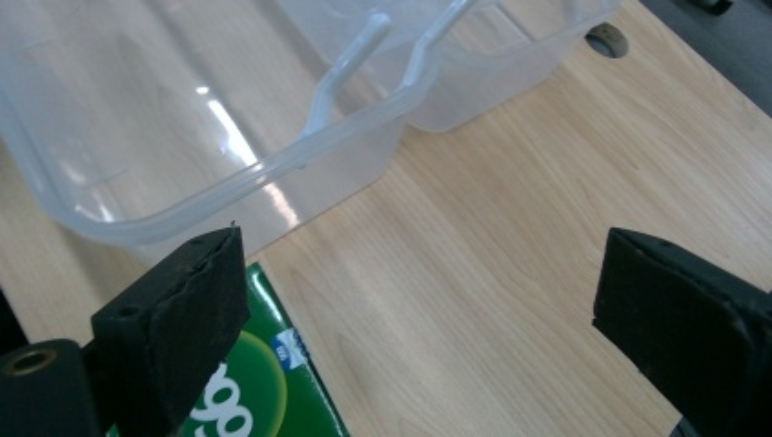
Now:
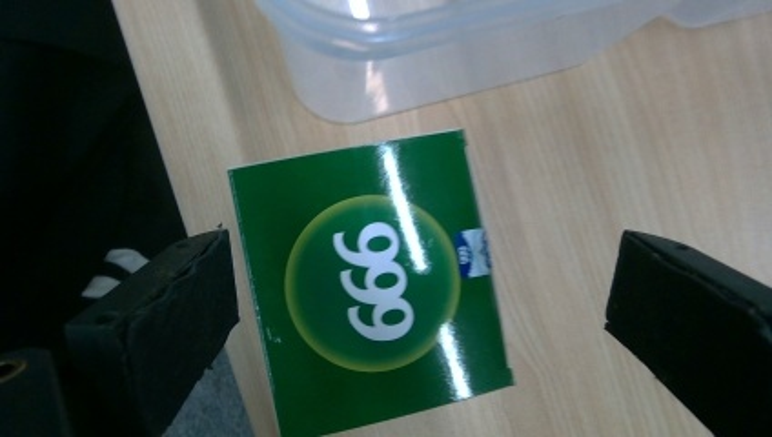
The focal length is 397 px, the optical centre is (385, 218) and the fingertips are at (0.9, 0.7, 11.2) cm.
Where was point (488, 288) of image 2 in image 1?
[310, 374]
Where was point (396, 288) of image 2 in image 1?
[232, 399]
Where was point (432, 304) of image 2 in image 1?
[265, 403]
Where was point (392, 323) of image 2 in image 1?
[235, 429]
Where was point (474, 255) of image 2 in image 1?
[290, 350]
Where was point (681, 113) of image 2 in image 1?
[470, 186]
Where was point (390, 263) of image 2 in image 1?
[223, 379]
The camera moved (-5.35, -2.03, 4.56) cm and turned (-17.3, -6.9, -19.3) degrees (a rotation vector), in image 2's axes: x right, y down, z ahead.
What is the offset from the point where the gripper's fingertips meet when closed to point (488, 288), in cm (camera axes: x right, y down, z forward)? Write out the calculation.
Same point in image 1: (310, 374)
Lens distortion: small
With the camera's turn undone = (310, 374) rotated by (17.3, 6.9, 19.3) degrees = (337, 224)
Parallax in x = 337 - 488 = -151 px
Pixels from centre = 337 - 385 = -48 px
Depth = (focal length × move right - pixels from centre × move ahead) / parallax = (397 × (-5.35) - (-48) × 4.56) / (-151) = (-2123.95 - (-218.88)) / (-151) = -1905.07 / (-151) = 12.6 cm
Right of the camera = (x - centre x) × depth / focal length = (488 - 385) × 12.6 / 397 = 3.3 cm
Down from the camera = (y - centre y) × depth / focal length = (288 - 218) × 12.6 / 397 = 2.2 cm
From the fingertips = (right, down, depth) - fingertips = (3.3, 2.2, 12.6) - (0.9, 0.7, 11.2) = (2.4, 1.5, 1.4) cm
Between the fingers? no
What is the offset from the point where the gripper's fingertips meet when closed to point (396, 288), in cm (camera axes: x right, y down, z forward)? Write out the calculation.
Same point in image 1: (232, 399)
Lens distortion: small
With the camera's turn undone = (232, 399) rotated by (17.3, 6.9, 19.3) degrees = (266, 220)
Parallax in x = 266 - 396 = -130 px
Pixels from centre = 266 - 385 = -119 px
Depth = (focal length × move right - pixels from centre × move ahead) / parallax = (397 × (-5.35) - (-119) × 4.56) / (-130) = (-2123.95 - (-542.64)) / (-130) = -1581.31 / (-130) = 12.2 cm
Right of the camera = (x - centre x) × depth / focal length = (396 - 385) × 12.2 / 397 = 0.3 cm
Down from the camera = (y - centre y) × depth / focal length = (288 - 218) × 12.2 / 397 = 2.2 cm
From the fingertips = (right, down, depth) - fingertips = (0.3, 2.2, 12.2) - (0.9, 0.7, 11.2) = (-0.6, 1.5, 1.0) cm
Between the fingers? maybe
